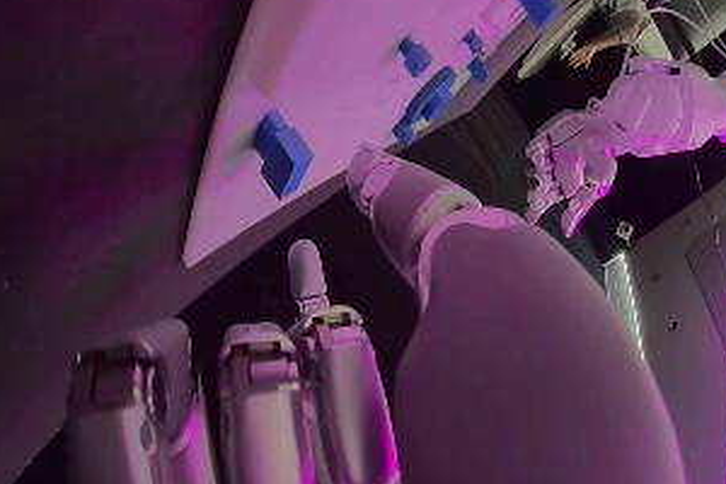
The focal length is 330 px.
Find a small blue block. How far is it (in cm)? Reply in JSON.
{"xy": [284, 153], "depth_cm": 12.2}
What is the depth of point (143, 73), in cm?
6.6
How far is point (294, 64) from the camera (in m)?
0.093
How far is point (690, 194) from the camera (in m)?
2.125
